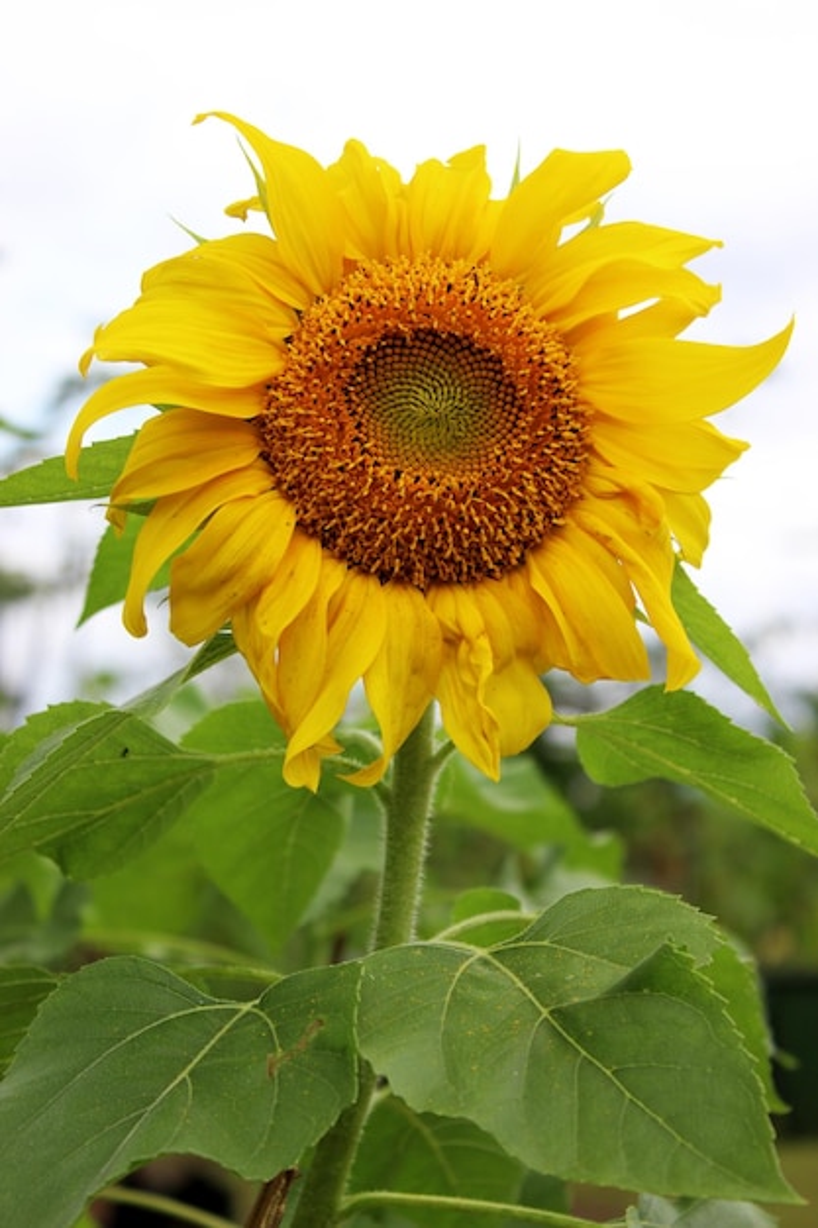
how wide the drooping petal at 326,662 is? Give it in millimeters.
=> Best guess: 26 mm.
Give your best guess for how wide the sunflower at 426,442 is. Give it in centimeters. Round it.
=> 22 cm wide.
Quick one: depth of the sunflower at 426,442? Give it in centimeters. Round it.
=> I'd say 78 cm.
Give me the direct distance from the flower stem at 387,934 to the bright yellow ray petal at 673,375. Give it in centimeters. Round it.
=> That's roughly 20 cm.
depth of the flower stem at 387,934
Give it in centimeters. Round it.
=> Somewhere near 76 cm.
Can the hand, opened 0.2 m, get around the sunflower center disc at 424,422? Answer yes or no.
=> Yes
